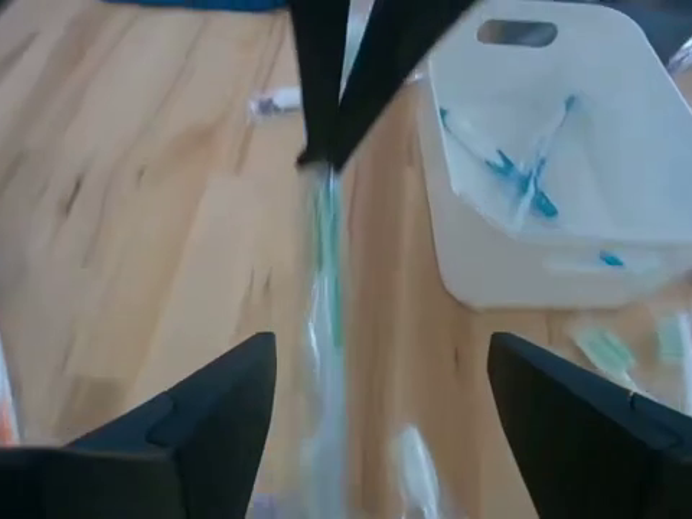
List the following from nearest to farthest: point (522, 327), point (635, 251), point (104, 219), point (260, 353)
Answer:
point (260, 353)
point (635, 251)
point (522, 327)
point (104, 219)

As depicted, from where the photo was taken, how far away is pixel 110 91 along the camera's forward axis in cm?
35.3

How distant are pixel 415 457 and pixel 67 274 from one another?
0.216 metres

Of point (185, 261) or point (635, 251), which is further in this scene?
point (185, 261)

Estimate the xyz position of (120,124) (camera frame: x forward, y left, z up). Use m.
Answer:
(0.334, 0.162, 0.096)

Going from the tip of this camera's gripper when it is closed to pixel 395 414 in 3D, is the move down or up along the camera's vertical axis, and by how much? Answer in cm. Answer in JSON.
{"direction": "down", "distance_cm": 5.8}

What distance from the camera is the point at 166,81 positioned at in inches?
14.33

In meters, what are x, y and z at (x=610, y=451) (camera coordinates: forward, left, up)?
(0.065, -0.038, -0.027)

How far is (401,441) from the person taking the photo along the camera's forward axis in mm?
227

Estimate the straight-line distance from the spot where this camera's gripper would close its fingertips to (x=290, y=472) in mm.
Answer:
138

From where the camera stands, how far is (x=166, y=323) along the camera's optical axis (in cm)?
25.3

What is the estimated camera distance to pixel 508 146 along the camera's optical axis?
0.339m

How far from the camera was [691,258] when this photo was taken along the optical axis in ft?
0.721

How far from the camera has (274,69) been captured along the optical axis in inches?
14.99

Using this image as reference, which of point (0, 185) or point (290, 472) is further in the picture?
point (0, 185)

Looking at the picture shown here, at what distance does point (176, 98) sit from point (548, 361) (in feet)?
1.131

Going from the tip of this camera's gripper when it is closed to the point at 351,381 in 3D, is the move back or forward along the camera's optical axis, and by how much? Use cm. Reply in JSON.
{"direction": "forward", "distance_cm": 13.3}

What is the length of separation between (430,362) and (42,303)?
0.703 ft

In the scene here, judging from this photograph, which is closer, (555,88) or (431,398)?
(431,398)

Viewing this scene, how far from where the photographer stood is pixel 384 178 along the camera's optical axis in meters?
0.323

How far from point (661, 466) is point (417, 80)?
36.8 centimetres

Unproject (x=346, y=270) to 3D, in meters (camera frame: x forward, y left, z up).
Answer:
(0.280, 0.000, -0.007)

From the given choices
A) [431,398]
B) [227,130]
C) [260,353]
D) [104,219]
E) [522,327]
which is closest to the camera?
[260,353]

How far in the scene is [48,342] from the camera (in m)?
0.243

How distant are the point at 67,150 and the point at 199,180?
0.315ft

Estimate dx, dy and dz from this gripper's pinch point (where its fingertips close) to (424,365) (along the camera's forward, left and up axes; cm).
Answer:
(14.1, -3.1, -3.7)

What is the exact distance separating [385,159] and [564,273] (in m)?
0.150
